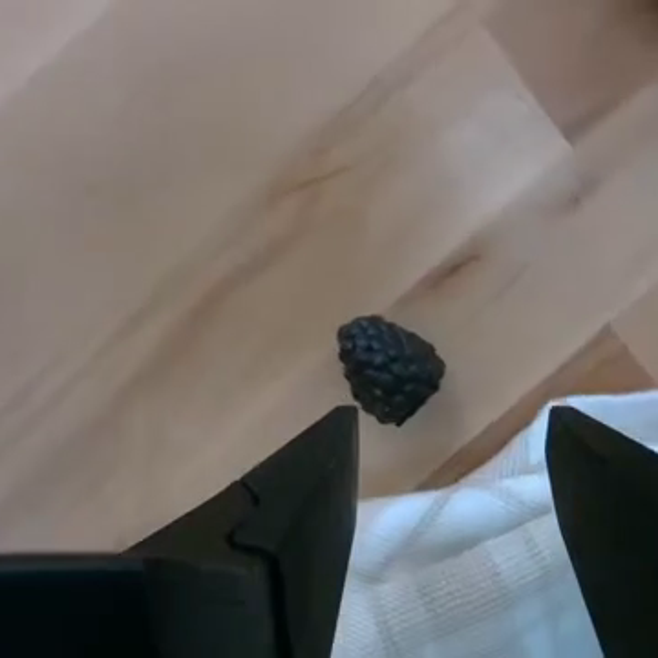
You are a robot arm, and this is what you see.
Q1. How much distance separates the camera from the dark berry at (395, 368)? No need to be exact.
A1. 14 cm

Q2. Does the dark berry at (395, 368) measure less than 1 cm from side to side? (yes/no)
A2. No

